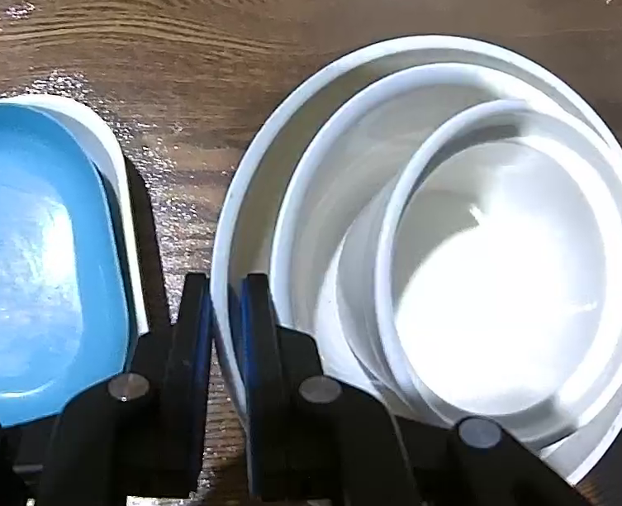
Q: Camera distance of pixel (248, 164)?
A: Approximately 12.0 centimeters.
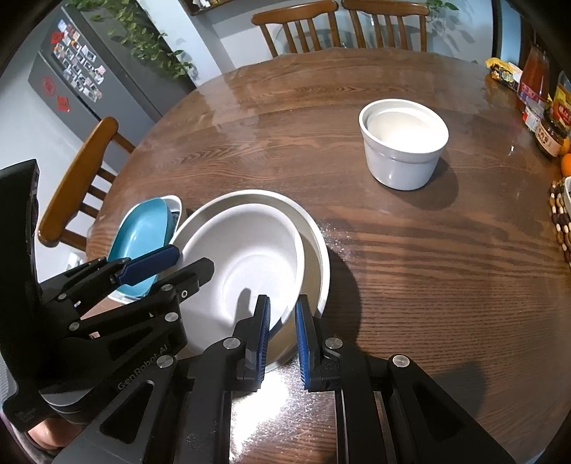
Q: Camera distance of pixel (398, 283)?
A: Approximately 16.1 centimeters.
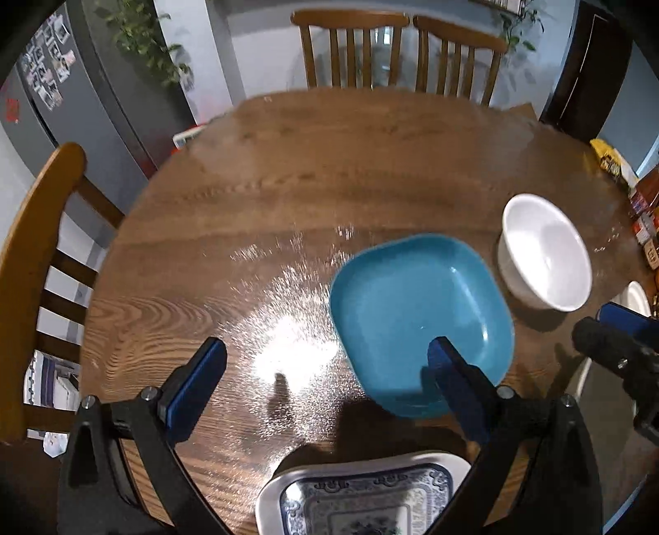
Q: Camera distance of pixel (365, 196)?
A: Approximately 24.4 centimeters.
